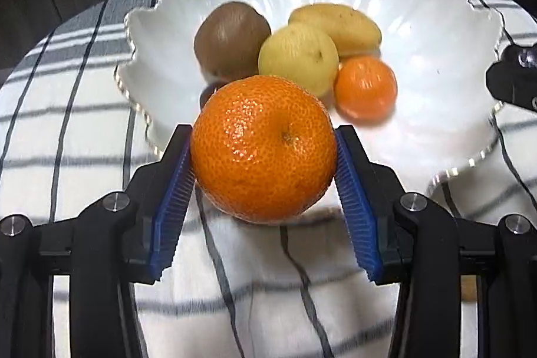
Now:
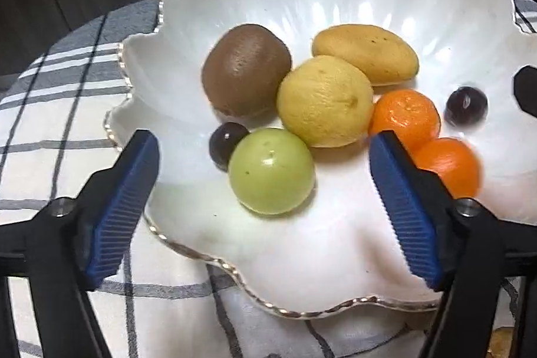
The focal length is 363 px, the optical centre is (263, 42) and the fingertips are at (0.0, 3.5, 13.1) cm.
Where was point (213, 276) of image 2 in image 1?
[203, 210]
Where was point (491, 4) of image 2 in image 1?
out of view
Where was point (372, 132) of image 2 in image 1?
[337, 90]
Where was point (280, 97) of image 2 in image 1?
[260, 56]
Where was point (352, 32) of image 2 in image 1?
[323, 9]
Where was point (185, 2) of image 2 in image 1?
out of view
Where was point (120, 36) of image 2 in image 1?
[120, 16]
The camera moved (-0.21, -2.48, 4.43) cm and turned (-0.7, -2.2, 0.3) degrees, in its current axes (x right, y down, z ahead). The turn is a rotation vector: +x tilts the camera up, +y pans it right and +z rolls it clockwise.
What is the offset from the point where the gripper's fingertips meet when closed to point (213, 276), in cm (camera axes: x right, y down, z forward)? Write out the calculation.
Match in image 1: (203, 210)
Lens distortion: too large to triangulate
Estimated depth ≈ 16.6 cm
Right of the camera ≈ -2.7 cm
Down from the camera ≈ 12.7 cm
From the fingertips = (right, down, depth) - fingertips = (-2.7, 12.7, 16.6) - (0.0, 3.5, 13.1) = (-2.7, 9.2, 3.5) cm
Is that point where the fingertips would close? no
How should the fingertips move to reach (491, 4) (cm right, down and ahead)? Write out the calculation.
Match in image 1: out of view, so can't triangulate
Estimated depth ≈ 23.9 cm
Right of the camera ≈ 17.7 cm
Down from the camera ≈ -2.9 cm
From the fingertips = (right, down, depth) - fingertips = (17.7, -2.9, 23.9) - (0.0, 3.5, 13.1) = (17.7, -6.4, 10.8) cm
Is that point where the fingertips would close? no
